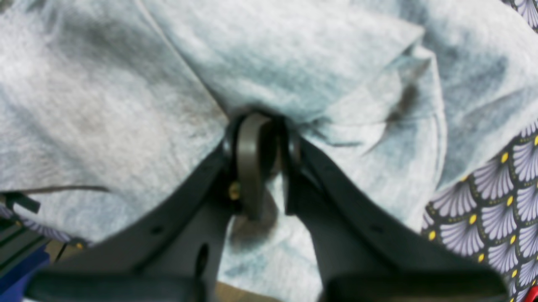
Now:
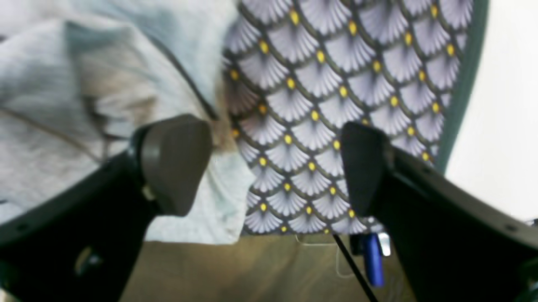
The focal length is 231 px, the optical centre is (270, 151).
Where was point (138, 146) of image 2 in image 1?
on the gripper
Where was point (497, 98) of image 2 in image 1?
out of view
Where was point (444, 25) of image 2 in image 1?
out of view
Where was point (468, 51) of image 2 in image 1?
out of view
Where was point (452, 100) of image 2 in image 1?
out of view
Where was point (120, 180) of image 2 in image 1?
on the gripper
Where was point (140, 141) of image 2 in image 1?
on the gripper
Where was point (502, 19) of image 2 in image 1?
out of view
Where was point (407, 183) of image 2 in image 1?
on the gripper
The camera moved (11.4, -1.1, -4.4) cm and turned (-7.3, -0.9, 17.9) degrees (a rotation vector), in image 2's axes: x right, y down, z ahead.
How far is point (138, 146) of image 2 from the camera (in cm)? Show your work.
Match in image 1: it moves with the camera, so can't triangulate
Estimated depth ≈ 6.5 cm
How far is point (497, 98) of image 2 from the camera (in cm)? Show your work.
Match in image 1: out of view, so can't triangulate
Estimated depth ≈ 18.1 cm
